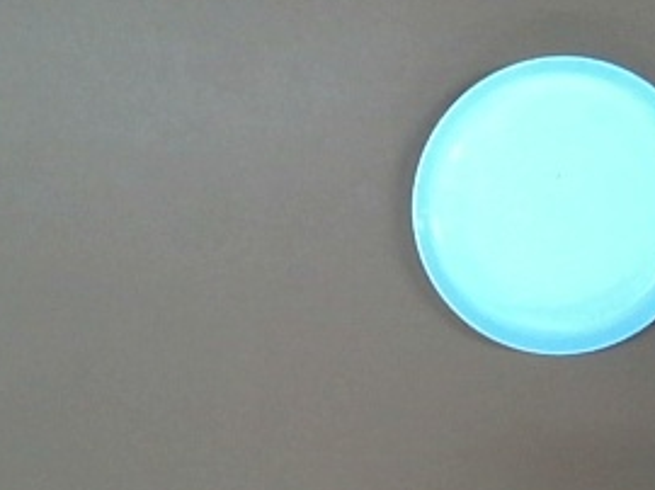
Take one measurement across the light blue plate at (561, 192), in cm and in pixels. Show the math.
Physical span: about 18.5 cm
Edges: (561, 57), (561, 352)
Span in the image = 352 - 57 = 295 px
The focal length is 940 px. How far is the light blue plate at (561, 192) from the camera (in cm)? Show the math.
Distance from the camera = focal length * physical span / span in the image = 940 * 18.5 / 295 = 58.9 cm
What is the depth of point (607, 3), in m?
0.59
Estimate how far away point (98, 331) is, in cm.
63.2
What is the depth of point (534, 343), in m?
0.61
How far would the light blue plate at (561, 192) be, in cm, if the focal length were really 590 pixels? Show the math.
Distance from the camera = focal length * physical span / span in the image = 590 * 18.5 / 295 = 37.0 cm
